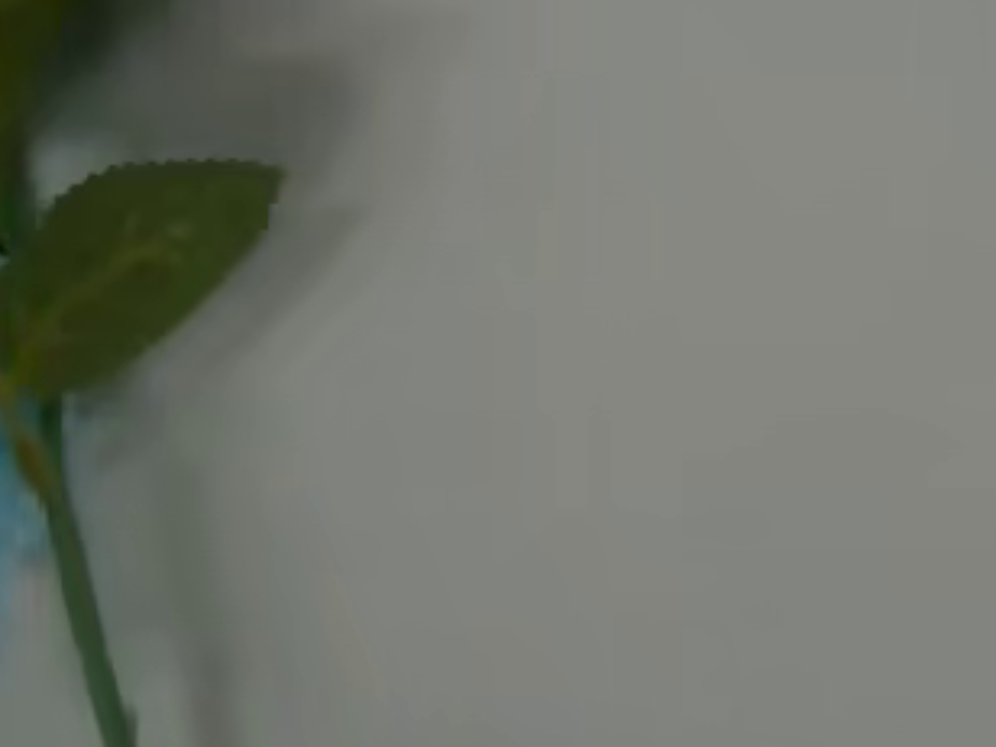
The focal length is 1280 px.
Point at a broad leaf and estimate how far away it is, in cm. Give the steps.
Location: (105, 270)
Edge pixels: (7, 372), (216, 163)
Size in the image = sqrt((216 - 7)^2 + (372 - 163)^2) = 296 px
True size ≈ 5.1 cm
Depth = focal length * true size / size in the image = 1280 * 5.1 / 296 = 22.1 cm
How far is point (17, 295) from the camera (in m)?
0.210
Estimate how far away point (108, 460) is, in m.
0.253
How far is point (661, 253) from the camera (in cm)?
22.1
